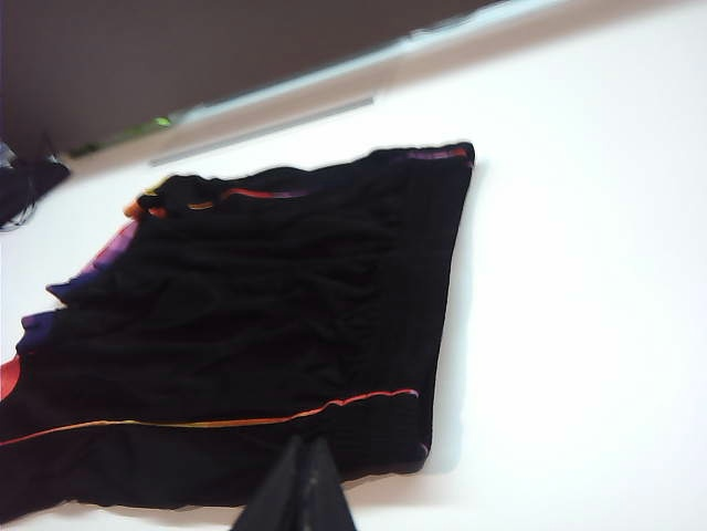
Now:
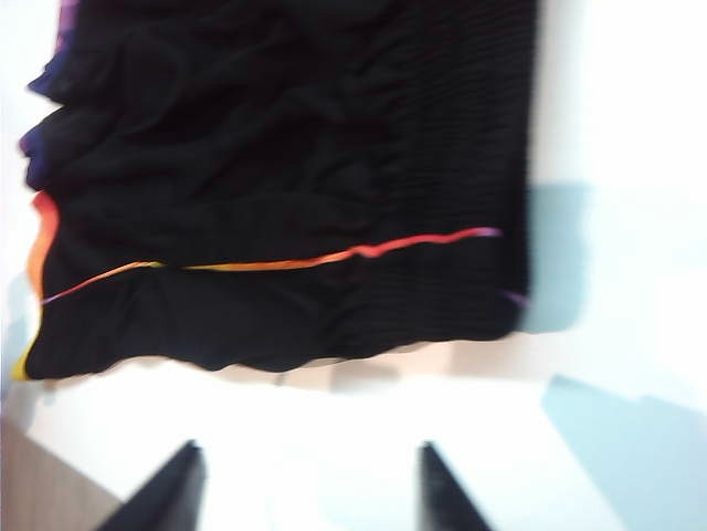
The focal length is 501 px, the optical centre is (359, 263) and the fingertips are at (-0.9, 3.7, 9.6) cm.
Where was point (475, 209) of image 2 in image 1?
[410, 381]
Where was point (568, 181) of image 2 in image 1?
[457, 392]
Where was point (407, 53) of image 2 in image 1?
[377, 314]
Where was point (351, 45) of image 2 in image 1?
[346, 306]
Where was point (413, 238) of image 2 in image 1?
[371, 394]
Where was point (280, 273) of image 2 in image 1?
[253, 428]
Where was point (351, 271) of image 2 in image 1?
[320, 420]
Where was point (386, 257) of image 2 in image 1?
[351, 405]
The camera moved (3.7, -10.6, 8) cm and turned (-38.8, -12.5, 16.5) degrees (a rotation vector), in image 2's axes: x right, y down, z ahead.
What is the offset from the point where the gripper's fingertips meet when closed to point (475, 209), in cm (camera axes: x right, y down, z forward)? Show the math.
Match in image 1: (410, 381)
Lens distortion: small
With the camera's turn undone = (410, 381) rotated by (38.8, 12.5, -16.5) degrees = (520, -19)
Disparity in y = -19 − 209 = -228 px
Pixels from centre = -19 − 263 = -282 px
Depth = (focal length × move down − pixels from centre × move ahead) ÷ disparity = (501 × (-10.6) − (-282) × 8) ÷ (-228) = (-5310.6 − (-2256)) ÷ (-228) = -3054.6 ÷ (-228) = 13.4 cm
Right of the camera = (x − centre x) × depth ÷ focal length = (475 − 359) × 13.4 ÷ 501 = 3.1 cm
Down from the camera = (y − centre y) × depth ÷ focal length = (209 − 263) × 13.4 ÷ 501 = -1.4 cm
From the fingertips = (right, down, depth) − fingertips = (3.1, -1.4, 13.4) − (-0.9, 3.7, 9.6) = (4.0, -5.1, 3.8) cm
Is that point where the fingertips would close? no
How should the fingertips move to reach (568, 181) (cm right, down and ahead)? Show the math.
Match in image 1: (457, 392)
Lens distortion: small
With the camera's turn undone = (457, 392) rotated by (38.8, 12.5, -16.5) degrees = (578, -24)
Disparity in y = -24 − 181 = -205 px
Pixels from centre = -24 − 263 = -287 px
Depth = (focal length × move down − pixels from centre × move ahead) ÷ disparity = (501 × (-10.6) − (-287) × 8) ÷ (-205) = (-5310.6 − (-2296)) ÷ (-205) = -3014.6 ÷ (-205) = 14.7 cm
Right of the camera = (x − centre x) × depth ÷ focal length = (568 − 359) × 14.7 ÷ 501 = 6.1 cm
Down from the camera = (y − centre y) × depth ÷ focal length = (181 − 263) × 14.7 ÷ 501 = -2.4 cm
From the fingertips = (right, down, depth) − fingertips = (6.1, -2.4, 14.7) − (-0.9, 3.7, 9.6) = (7.0, -6.1, 5.1) cm
Is that point where the fingertips would close? no
